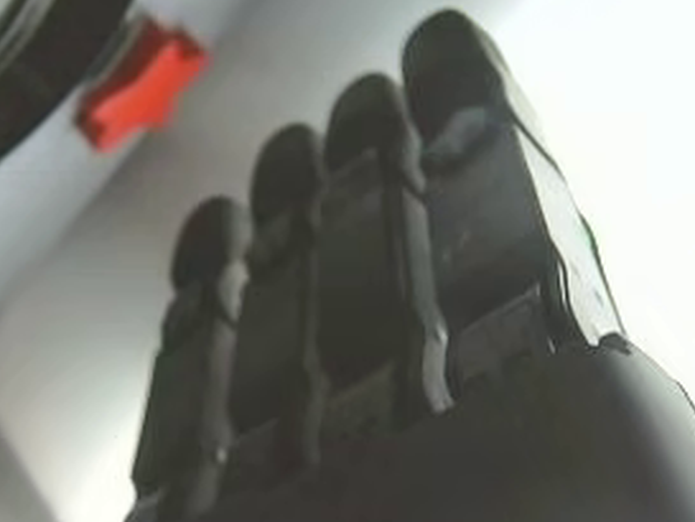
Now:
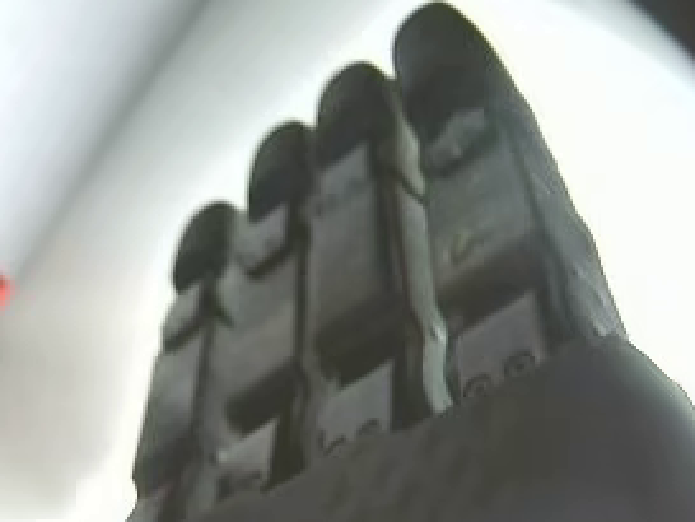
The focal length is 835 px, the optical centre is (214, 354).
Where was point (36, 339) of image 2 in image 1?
[217, 132]
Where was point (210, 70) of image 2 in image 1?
out of view
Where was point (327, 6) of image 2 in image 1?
out of view
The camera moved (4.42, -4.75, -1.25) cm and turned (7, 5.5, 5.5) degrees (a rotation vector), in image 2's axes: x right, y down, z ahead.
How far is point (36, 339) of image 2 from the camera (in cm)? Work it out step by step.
In image 1: (217, 132)
Lens distortion: small
With the camera's turn undone = (217, 132) rotated by (-7, -5.5, -5.5) degrees = (121, 242)
Disparity in y = 242 - 339 = -97 px
Pixels from centre = 242 - 354 = -112 px
Depth = (focal length * move down - pixels from centre * move ahead) / disparity = (835 * (-4.75) - (-112) * (-1.25)) / (-97) = (-3966.25 - 140) / (-97) = -4106.25 / (-97) = 42.3 cm
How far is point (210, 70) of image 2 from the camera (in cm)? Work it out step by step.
In image 1: out of view, so can't triangulate
Depth ~ 35.4 cm
